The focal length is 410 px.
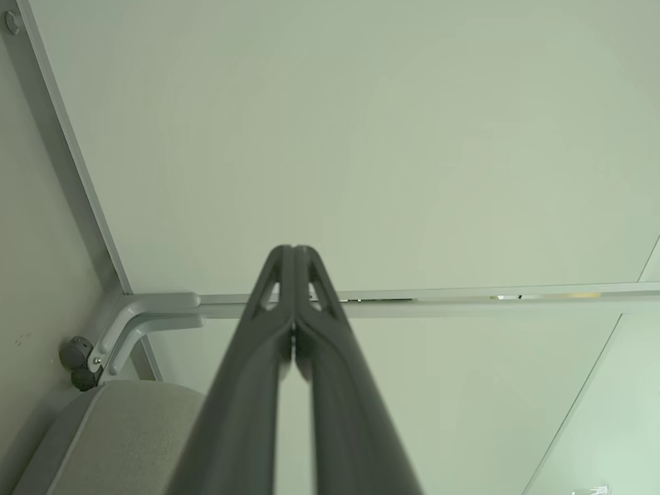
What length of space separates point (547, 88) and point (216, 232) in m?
0.632

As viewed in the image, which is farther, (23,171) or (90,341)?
(90,341)

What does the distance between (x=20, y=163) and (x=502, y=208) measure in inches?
34.55

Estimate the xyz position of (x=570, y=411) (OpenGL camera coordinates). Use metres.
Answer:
(0.660, -0.452, -1.198)

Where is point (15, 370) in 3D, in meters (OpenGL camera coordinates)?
(-0.522, -0.208, -0.618)

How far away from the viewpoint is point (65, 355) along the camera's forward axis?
74.4 cm

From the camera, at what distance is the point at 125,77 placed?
0.631 m

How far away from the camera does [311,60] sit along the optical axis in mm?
638

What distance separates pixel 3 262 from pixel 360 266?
0.659 metres

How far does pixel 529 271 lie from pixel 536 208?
15.7 cm

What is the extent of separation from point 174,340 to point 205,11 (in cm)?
74.3

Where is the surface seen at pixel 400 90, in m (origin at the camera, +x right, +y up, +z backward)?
(0.114, 0.254, -0.673)

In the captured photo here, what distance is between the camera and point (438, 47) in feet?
2.093

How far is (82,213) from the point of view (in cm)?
82.4

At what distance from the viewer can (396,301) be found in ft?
3.137

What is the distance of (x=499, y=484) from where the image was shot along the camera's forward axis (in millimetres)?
1440

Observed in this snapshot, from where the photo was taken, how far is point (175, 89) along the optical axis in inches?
25.49

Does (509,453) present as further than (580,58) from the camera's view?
Yes

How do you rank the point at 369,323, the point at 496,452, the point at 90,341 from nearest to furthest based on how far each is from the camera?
the point at 90,341 → the point at 369,323 → the point at 496,452

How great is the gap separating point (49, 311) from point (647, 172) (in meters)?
1.117

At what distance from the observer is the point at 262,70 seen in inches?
25.21

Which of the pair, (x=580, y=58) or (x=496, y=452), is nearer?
(x=580, y=58)

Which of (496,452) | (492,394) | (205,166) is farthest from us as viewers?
(496,452)
